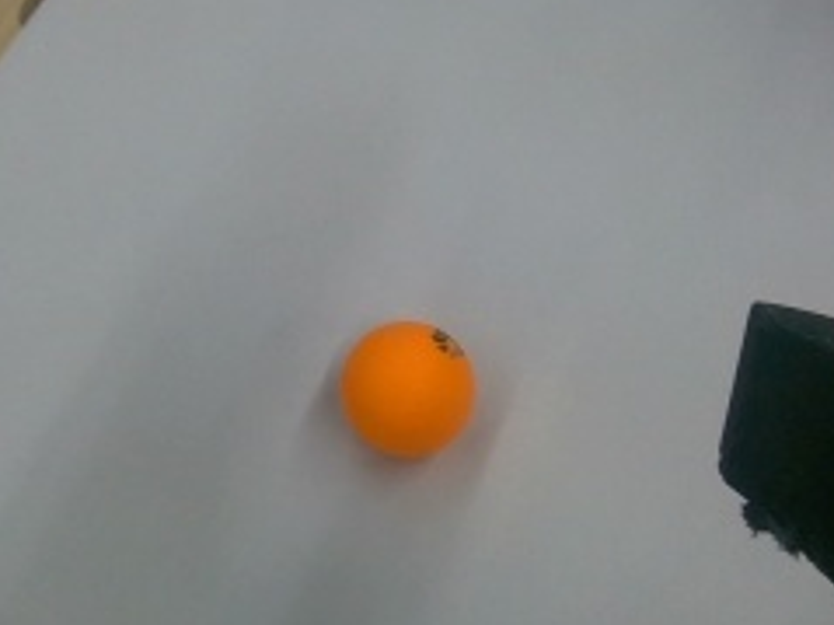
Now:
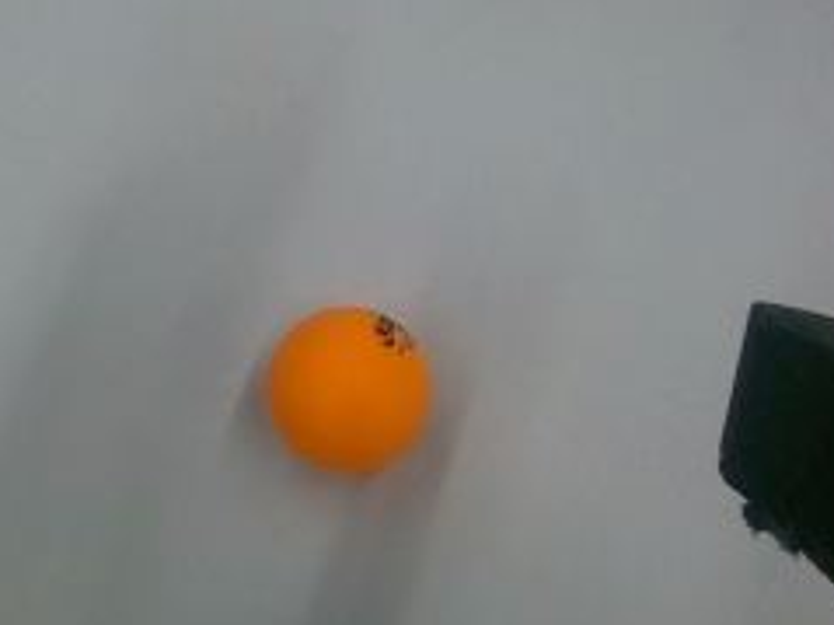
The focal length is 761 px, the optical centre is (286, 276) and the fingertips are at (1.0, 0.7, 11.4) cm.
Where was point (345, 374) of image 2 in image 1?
[404, 376]
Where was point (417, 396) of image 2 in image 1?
[464, 394]
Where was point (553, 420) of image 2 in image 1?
[580, 428]
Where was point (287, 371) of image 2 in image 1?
[356, 374]
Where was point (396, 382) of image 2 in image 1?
[446, 382]
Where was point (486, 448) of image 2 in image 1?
[521, 449]
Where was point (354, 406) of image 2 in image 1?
[409, 403]
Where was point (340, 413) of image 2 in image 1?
[397, 410]
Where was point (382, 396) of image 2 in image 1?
[434, 394]
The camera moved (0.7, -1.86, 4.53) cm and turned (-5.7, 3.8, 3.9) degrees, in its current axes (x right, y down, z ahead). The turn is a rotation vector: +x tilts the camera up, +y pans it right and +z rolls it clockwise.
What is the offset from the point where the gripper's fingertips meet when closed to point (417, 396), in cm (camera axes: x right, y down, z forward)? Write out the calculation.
Match in image 1: (464, 394)
Lens distortion: small
With the camera's turn undone = (464, 394) rotated by (5.7, -3.8, -3.9) degrees = (415, 306)
Parallax in y = 306 - 396 = -90 px
Pixels from centre = 306 - 276 = 30 px
Depth = (focal length * move down - pixels from centre * move ahead) / parallax = (761 * (-1.86) - 30 * 4.53) / (-90) = (-1415.46 - 135.9) / (-90) = -1551.36 / (-90) = 17.2 cm
Right of the camera = (x - centre x) * depth / focal length = (417 - 286) * 17.2 / 761 = 3.0 cm
Down from the camera = (y - centre y) * depth / focal length = (396 - 276) * 17.2 / 761 = 2.7 cm
From the fingertips = (right, down, depth) - fingertips = (3.0, 2.7, 17.2) - (1.0, 0.7, 11.4) = (2.0, 2.0, 5.8) cm
Between the fingers? no
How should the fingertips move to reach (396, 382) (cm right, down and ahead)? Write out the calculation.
Match in image 1: (446, 382)
Lens distortion: small
With the camera's turn undone = (446, 382) rotated by (5.7, -3.8, -3.9) degrees = (397, 296)
Parallax in y = 296 - 382 = -86 px
Pixels from centre = 296 - 276 = 20 px
Depth = (focal length * move down - pixels from centre * move ahead) / parallax = (761 * (-1.86) - 20 * 4.53) / (-86) = (-1415.46 - 90.6) / (-86) = -1506.06 / (-86) = 17.5 cm
Right of the camera = (x - centre x) * depth / focal length = (396 - 286) * 17.5 / 761 = 2.5 cm
Down from the camera = (y - centre y) * depth / focal length = (382 - 276) * 17.5 / 761 = 2.4 cm
From the fingertips = (right, down, depth) - fingertips = (2.5, 2.4, 17.5) - (1.0, 0.7, 11.4) = (1.5, 1.7, 6.1) cm
Between the fingers? no
